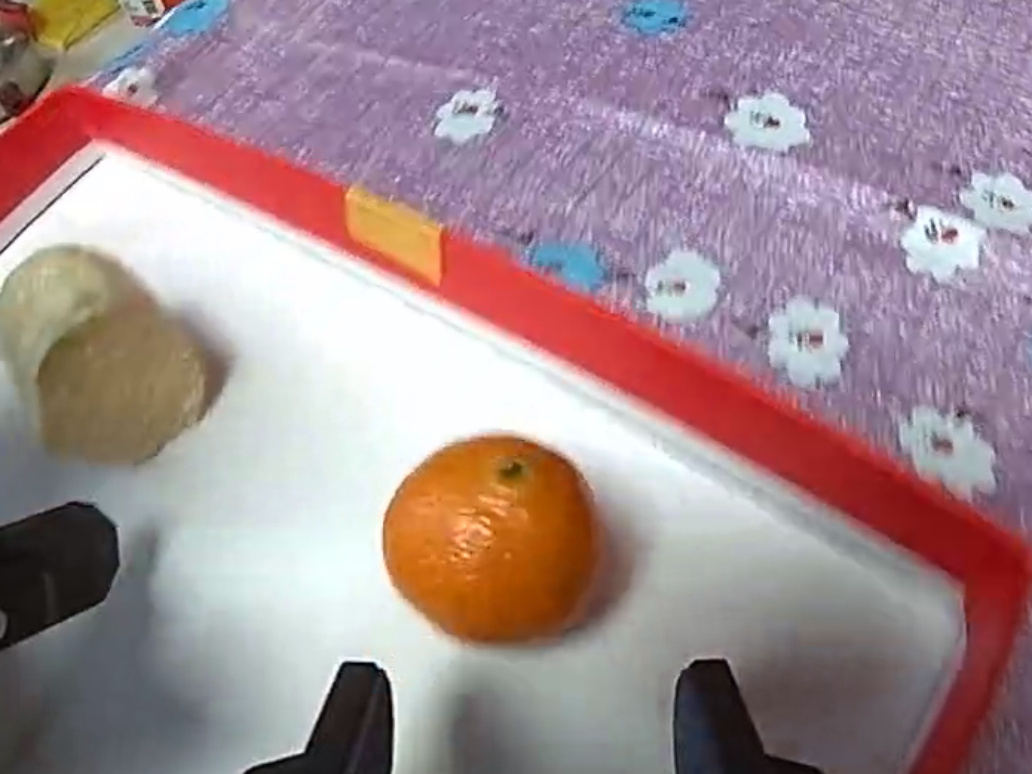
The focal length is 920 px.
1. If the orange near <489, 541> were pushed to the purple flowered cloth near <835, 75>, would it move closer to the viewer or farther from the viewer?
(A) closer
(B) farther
(B) farther
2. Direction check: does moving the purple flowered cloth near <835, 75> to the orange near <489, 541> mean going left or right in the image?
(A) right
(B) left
(B) left
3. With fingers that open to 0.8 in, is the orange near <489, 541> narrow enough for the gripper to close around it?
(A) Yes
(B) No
(B) No
